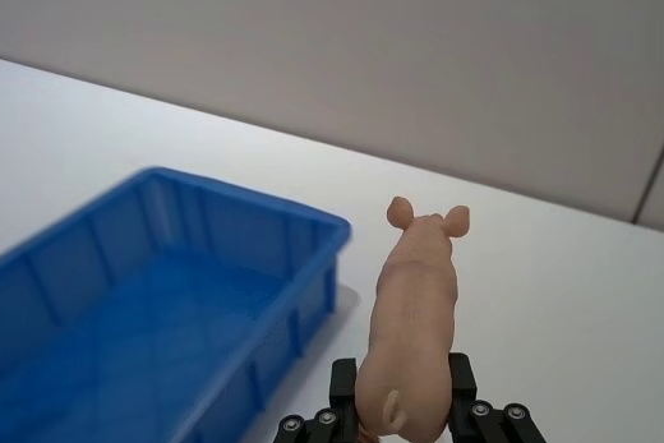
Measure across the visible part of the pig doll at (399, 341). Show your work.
Real size ~ 2.8 cm
Edge pixels: (368, 338), (451, 347)
Size in the image = sqrt((451 - 368)**2 + (347 - 338)**2) = 83 px
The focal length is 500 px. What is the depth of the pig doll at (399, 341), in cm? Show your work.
Distance from the camera = focal length * real size / size in the image = 500 * 2.8 / 83 = 16.9 cm
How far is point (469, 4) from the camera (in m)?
0.45
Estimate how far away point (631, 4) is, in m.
0.40
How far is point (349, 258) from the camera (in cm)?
43.1
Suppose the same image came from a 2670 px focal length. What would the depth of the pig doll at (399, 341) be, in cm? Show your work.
Distance from the camera = focal length * real size / size in the image = 2670 * 2.8 / 83 = 90.1 cm
